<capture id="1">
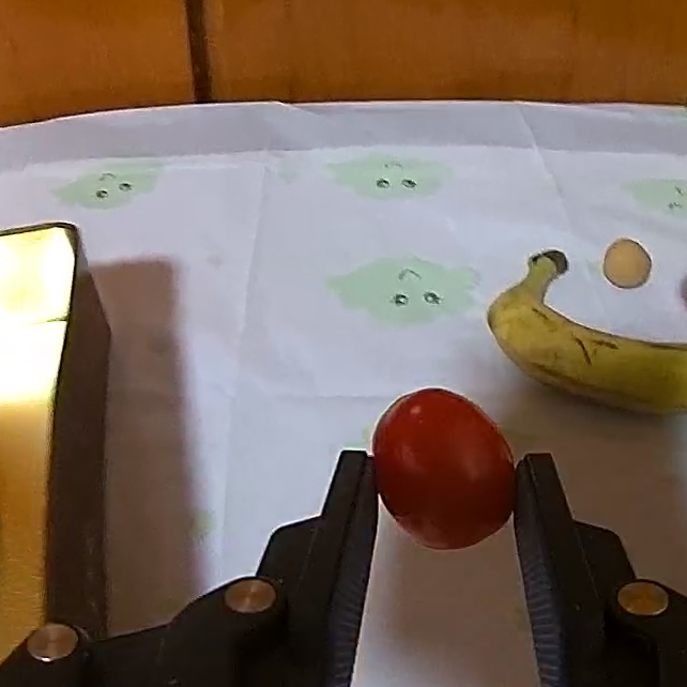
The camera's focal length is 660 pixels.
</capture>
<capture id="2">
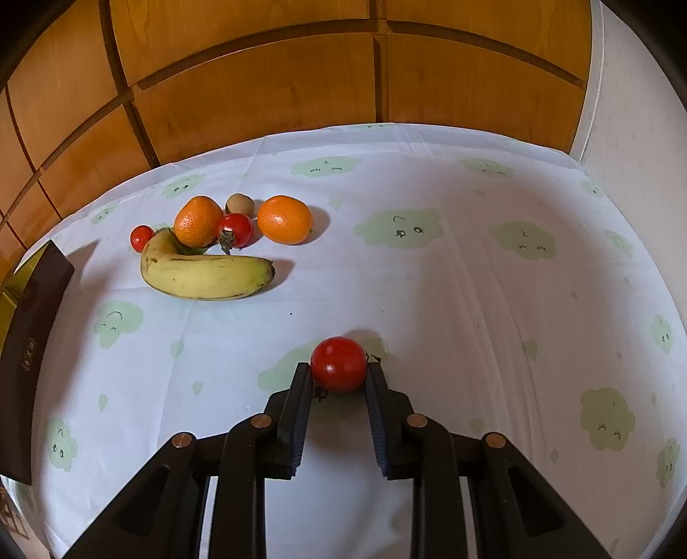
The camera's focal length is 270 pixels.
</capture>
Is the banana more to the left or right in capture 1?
right

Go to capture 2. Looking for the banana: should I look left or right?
left

